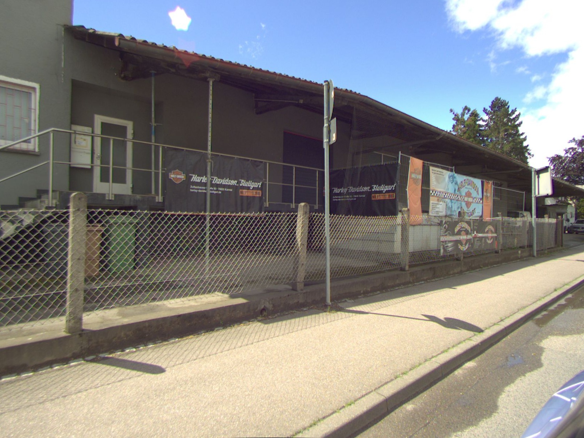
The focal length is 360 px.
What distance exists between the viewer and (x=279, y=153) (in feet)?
39.6

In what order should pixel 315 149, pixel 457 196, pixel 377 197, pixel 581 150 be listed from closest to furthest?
pixel 377 197
pixel 457 196
pixel 315 149
pixel 581 150

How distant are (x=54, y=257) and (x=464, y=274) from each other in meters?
8.80

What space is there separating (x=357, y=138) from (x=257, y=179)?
23.6ft

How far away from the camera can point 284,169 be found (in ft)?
41.7

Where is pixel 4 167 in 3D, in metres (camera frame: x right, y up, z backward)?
(-5.73, 0.99, -6.95)

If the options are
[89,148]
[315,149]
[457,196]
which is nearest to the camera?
[89,148]

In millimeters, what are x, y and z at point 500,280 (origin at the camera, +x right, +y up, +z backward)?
(4642, -1321, -8328)

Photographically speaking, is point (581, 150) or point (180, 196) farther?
point (581, 150)

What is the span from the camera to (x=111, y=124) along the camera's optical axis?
10265mm

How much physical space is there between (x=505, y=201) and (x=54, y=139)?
97.6ft

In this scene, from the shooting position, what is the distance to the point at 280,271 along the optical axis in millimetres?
7506

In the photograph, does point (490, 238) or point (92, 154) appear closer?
point (92, 154)

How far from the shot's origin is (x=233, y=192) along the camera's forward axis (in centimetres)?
882

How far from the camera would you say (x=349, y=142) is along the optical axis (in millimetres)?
14824

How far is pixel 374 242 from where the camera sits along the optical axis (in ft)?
32.7

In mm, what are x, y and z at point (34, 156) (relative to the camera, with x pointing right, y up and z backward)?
(-5376, 1268, -7309)

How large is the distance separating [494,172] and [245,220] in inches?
741

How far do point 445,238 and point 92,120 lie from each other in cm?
889

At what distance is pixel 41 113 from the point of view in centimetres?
739

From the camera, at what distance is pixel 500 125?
209 ft

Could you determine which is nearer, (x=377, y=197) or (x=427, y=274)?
(x=427, y=274)

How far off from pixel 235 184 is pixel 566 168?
77.5 meters
